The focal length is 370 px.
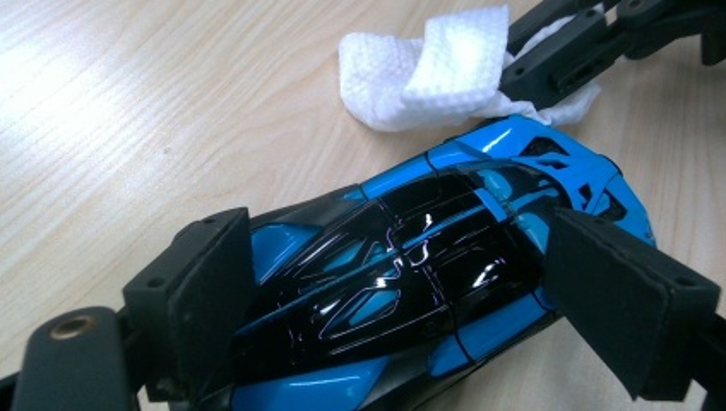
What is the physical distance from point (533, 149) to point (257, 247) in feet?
0.32

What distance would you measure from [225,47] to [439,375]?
0.608 feet

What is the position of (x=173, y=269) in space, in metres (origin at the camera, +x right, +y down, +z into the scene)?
(-0.032, 0.011, 0.063)

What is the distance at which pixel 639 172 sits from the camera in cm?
15.1

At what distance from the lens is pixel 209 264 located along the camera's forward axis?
0.07 m

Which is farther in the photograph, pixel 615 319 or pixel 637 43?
pixel 637 43

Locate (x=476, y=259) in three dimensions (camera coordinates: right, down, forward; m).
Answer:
(0.029, 0.014, 0.095)

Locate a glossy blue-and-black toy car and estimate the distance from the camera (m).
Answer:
(446,257), 0.094 m

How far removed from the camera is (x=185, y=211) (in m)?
0.14

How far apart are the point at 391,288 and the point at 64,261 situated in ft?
0.39

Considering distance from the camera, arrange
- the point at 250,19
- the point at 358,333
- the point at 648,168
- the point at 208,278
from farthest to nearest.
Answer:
the point at 250,19
the point at 648,168
the point at 358,333
the point at 208,278

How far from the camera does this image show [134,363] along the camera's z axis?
0.06 m

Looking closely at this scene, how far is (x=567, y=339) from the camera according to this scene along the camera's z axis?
0.12 m

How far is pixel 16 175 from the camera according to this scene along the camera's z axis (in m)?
0.15

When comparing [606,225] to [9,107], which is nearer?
[606,225]

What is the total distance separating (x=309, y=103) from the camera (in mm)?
171

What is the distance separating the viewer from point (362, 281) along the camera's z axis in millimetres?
93

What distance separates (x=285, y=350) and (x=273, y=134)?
10.1 centimetres
